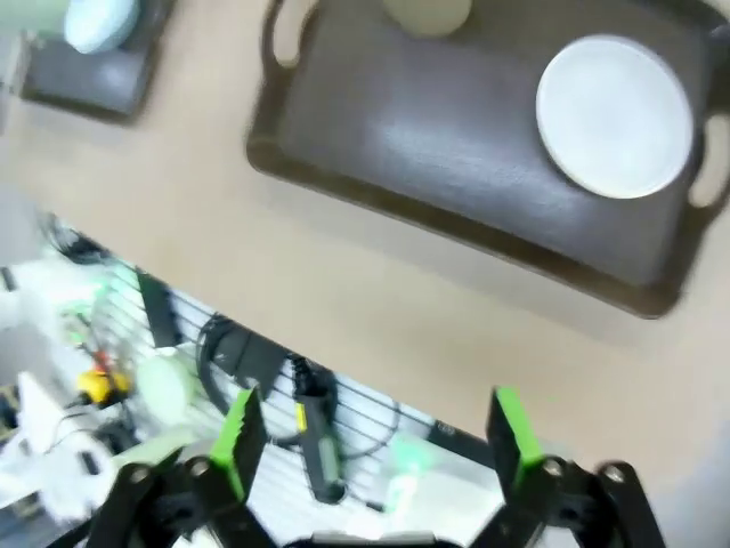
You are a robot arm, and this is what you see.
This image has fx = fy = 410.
How far from the whitish-blue bowl near 613,114 is the brown cup near 428,15 in cm? Digits only.
Answer:
17.0
how far away is the surface at 59,133 from the camera in this shot
(Unit: cm) Digits only.
Answer:
47.2
Say which is nearer to the lens: the brown cup near 428,15 or the surface at 349,472.
Answer:
brown cup near 428,15
Need depth of the whitish-blue bowl near 613,114 from the camera. (Unit: cm) Digits only.
Answer:
26.4
What distance separates the surface at 370,170 from the camera in cm? Digits only.
Answer:
34.1
I'd like the distance from the camera to the surface at 292,343. (Unit: cm) Digits only.
Answer:
40.2
